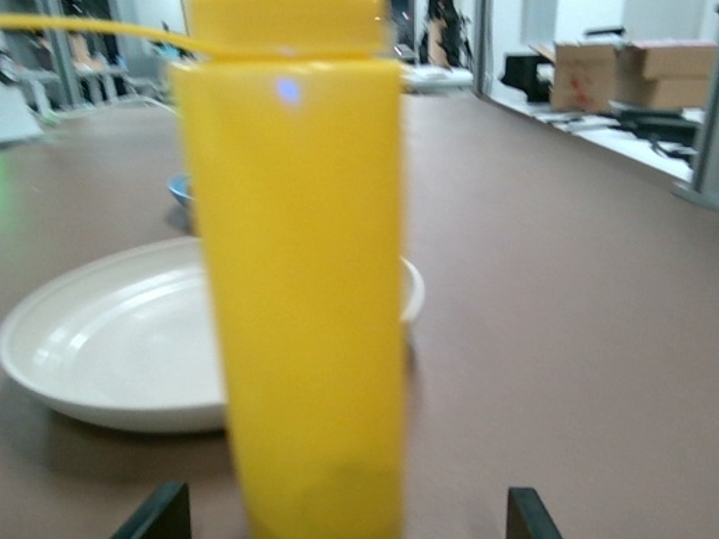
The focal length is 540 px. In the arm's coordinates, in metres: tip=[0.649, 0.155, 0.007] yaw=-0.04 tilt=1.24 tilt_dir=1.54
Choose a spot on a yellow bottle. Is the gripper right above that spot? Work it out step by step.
Yellow bottle: pixel (291, 116)
Going straight down, the gripper lands at: (356, 525)
Gap right in the picture ≈ -0.003 m
Gap up in the picture ≈ -0.022 m, ignoring height (the point only appears above the landing spot because of the viewpoint)
Picture right, in the arm's axes = (cos(yaw), sin(yaw)) = (cos(-0.04), sin(-0.04)) = (0.999, -0.040)
Picture up, in the arm's axes = (-sin(yaw), cos(yaw)) = (0.040, 0.999)
Move = gap right × picture right + gap up × picture up = -0.003 × (0.999, -0.040) + (-0.022) × (0.040, 0.999) = (-0.004, -0.022) m
Goal = tip + move = (0.649, 0.155) + (-0.004, -0.022) = (0.645, 0.133) m
Distance to move = √((-0.004)² + (-0.022)²) = 0.022 m
Lined up (within 0.02 m)? 0.022 ≥ 0.02, so no
